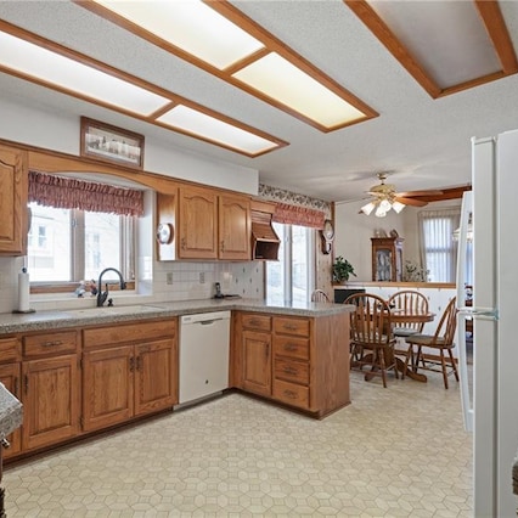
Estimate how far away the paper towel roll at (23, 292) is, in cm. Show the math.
Edge pixels: (23, 267), (23, 312)
Real size ≈ 31.6 cm
Size in the image = 312 − 267 = 45 px
Focal length ≈ 370 px
Distance from the camera = focal length × real size ÷ size in the image = 370 × 31.6 ÷ 45 = 259.8 cm
